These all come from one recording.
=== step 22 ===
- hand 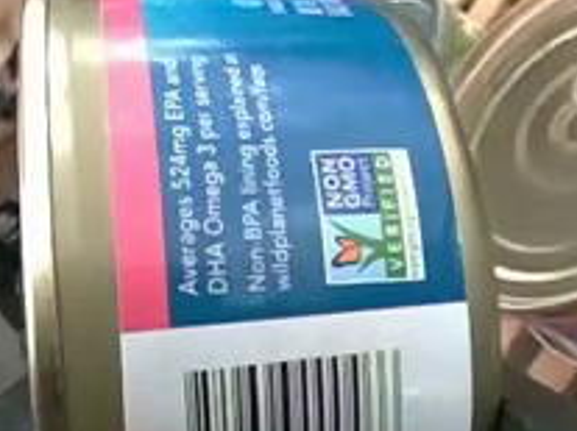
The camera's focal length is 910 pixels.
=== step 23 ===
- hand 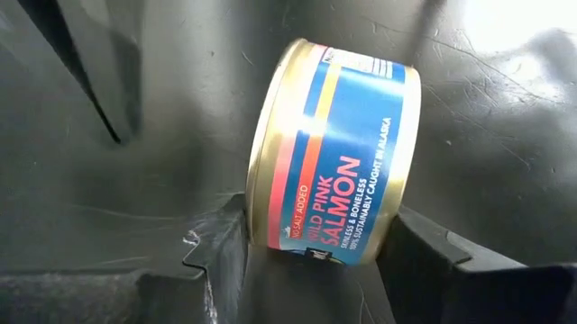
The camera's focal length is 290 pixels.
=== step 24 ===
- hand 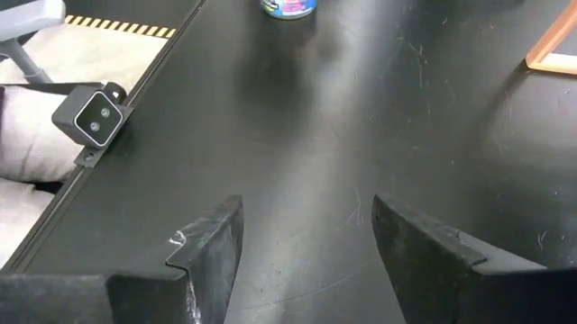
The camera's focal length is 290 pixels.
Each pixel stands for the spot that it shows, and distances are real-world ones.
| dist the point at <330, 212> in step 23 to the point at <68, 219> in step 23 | 14 centimeters |
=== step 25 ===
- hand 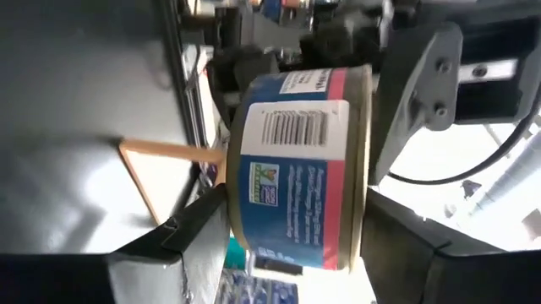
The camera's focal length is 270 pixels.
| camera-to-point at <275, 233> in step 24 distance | 26 centimeters |
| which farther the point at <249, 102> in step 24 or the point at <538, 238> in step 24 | the point at <249, 102> in step 24 |
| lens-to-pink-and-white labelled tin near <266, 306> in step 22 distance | 8 centimeters |
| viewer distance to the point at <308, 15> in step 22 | 10 centimeters |
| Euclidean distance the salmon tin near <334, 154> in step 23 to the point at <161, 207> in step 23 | 11 centimeters |
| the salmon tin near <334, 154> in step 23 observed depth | 8 centimeters |
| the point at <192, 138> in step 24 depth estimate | 31 centimeters |
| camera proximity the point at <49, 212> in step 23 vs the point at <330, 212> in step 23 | the point at <330, 212> in step 23 |
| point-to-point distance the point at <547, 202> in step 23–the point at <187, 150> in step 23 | 20 centimeters |
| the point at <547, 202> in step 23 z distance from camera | 16 centimeters |
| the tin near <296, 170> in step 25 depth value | 9 centimeters |
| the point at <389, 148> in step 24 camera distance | 30 centimeters |
